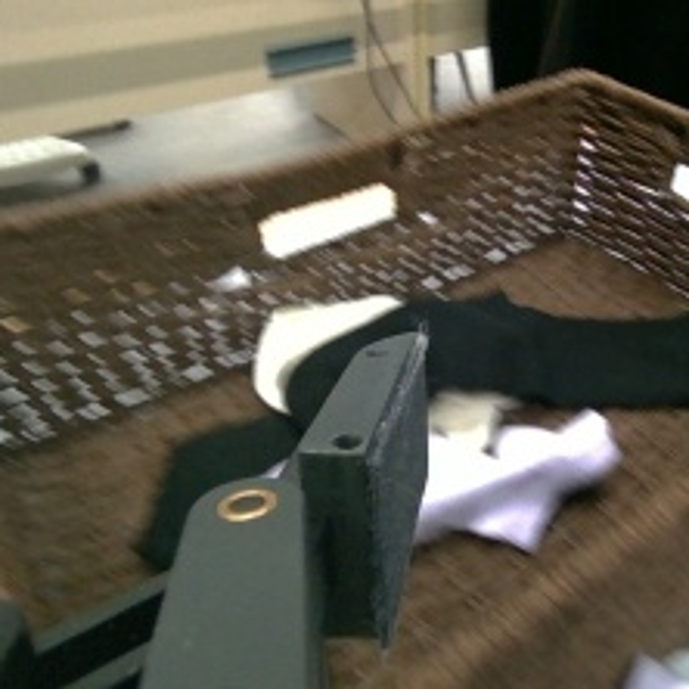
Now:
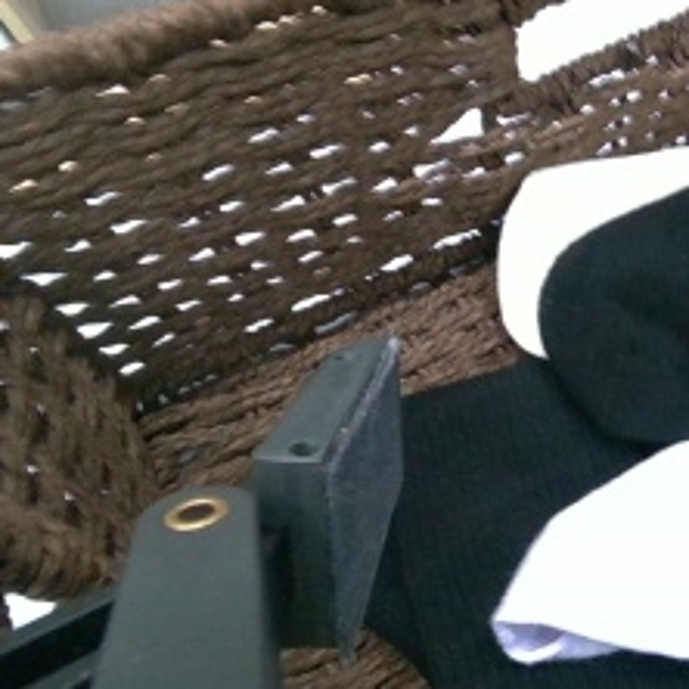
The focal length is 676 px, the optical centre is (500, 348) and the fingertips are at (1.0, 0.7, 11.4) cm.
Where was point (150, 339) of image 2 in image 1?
[11, 409]
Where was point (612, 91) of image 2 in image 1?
[328, 262]
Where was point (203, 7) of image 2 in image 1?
[78, 205]
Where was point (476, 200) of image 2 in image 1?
[240, 321]
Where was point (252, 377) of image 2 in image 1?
[84, 443]
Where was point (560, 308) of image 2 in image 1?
[298, 385]
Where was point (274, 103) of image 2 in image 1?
[110, 255]
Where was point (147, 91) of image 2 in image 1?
[39, 245]
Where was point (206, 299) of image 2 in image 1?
[54, 381]
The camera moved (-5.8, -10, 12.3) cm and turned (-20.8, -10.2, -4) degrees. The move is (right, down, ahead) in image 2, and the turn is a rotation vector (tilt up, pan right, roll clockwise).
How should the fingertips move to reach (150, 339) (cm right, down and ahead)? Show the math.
In image 1: (11, 409)
Lens distortion: small
With the camera's turn undone = (11, 409) rotated by (20.8, 10.2, 4) degrees = (166, 136)
Disparity in y = 136 − 339 = -203 px
Pixels from centre = 136 − 348 = -212 px
Depth = (focal length × move down − pixels from centre × move ahead) ÷ disparity = (676 × (-10) − (-212) × 12.3) ÷ (-203) = (-6760 − (-2607.6)) ÷ (-203) = -4152.4 ÷ (-203) = 20.5 cm
Right of the camera = (x − centre x) × depth ÷ focal length = (150 − 500) × 20.5 ÷ 676 = -10.6 cm
Down from the camera = (y − centre y) × depth ÷ focal length = (339 − 348) × 20.5 ÷ 676 = -0.3 cm
Offset = (right, down, depth) − fingertips = (-10.6, -0.3, 20.5) − (1.0, 0.7, 11.4) = (-11.6, -1.0, 9.1) cm
Between the fingers? no
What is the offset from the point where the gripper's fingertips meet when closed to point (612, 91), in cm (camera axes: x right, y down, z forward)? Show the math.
In image 1: (328, 262)
Lens distortion: small
With the camera's turn undone = (328, 262) rotated by (20.8, 10.2, 4) degrees = (456, -15)
Disparity in x = 456 − 612 = -156 px
Pixels from centre = 456 − 500 = -44 px
Depth = (focal length × move right − pixels from centre × move ahead) ÷ disparity = (676 × (-5.8) − (-44) × 12.3) ÷ (-156) = (-3920.8 − (-541.2)) ÷ (-156) = -3379.6 ÷ (-156) = 21.7 cm
Right of the camera = (x − centre x) × depth ÷ focal length = (612 − 500) × 21.7 ÷ 676 = 3.6 cm
Down from the camera = (y − centre y) × depth ÷ focal length = (91 − 348) × 21.7 ÷ 676 = -8.2 cm
Offset = (right, down, depth) − fingertips = (3.6, -8.2, 21.7) − (1.0, 0.7, 11.4) = (2.6, -8.9, 10.3) cm
Between the fingers? no
